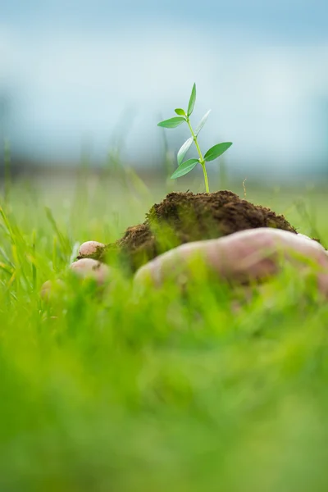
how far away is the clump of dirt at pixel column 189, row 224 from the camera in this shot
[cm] 50
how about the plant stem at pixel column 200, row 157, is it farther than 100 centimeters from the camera nope
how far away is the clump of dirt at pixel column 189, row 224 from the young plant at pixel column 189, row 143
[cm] 6
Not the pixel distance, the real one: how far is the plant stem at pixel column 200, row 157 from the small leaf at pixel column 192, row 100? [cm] 3
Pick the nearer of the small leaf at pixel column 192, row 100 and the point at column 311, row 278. point at column 311, row 278
